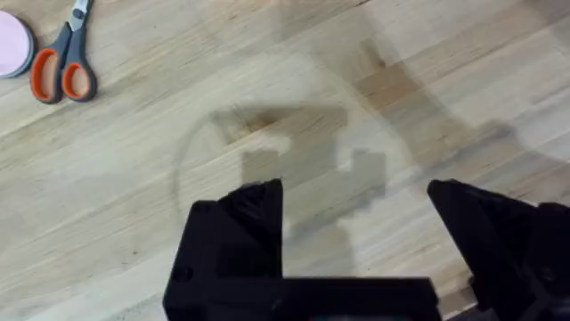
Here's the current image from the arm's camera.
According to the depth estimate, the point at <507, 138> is 44.9 cm from the camera.
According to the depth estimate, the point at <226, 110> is 43.1 cm from the camera.
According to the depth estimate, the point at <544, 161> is 45.2 cm from the camera.
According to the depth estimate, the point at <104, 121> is 42.6 cm from the camera.
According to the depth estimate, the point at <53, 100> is 41.4 cm from the camera.
